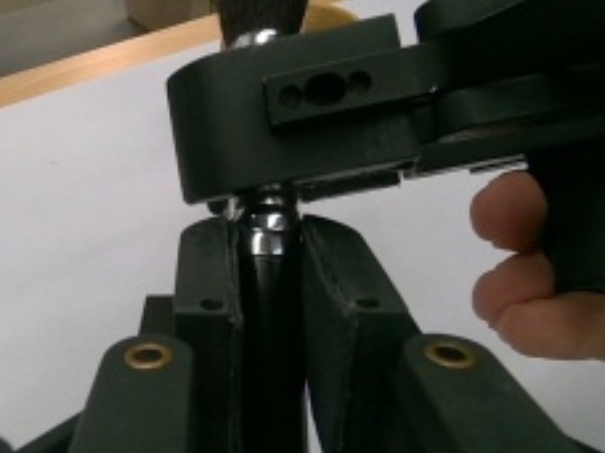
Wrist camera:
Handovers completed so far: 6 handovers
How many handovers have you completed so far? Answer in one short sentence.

I have completed 6 handovers so far.

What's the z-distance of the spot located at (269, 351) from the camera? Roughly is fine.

9 cm

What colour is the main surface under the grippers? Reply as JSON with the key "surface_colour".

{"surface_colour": "white"}

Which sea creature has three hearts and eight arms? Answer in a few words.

An octopus

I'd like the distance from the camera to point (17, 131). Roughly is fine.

37 cm

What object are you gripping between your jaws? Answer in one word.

Brush

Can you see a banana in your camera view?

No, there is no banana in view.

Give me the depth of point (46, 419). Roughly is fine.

21 cm

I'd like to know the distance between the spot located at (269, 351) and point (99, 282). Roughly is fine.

21 cm

